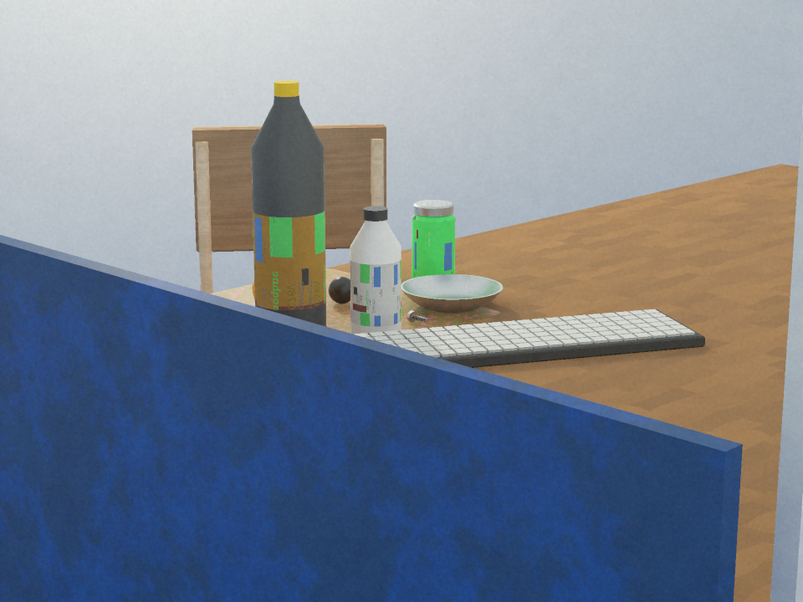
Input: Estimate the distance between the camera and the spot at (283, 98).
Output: 187 centimetres.
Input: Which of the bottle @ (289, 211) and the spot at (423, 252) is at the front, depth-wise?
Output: The bottle @ (289, 211).
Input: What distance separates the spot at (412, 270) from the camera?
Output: 219 centimetres.
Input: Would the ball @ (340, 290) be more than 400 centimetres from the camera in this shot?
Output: No.
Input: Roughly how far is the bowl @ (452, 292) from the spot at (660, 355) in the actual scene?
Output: 36 centimetres.
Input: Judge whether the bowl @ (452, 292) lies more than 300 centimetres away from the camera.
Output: No.
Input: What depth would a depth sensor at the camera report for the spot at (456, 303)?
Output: 201 centimetres.
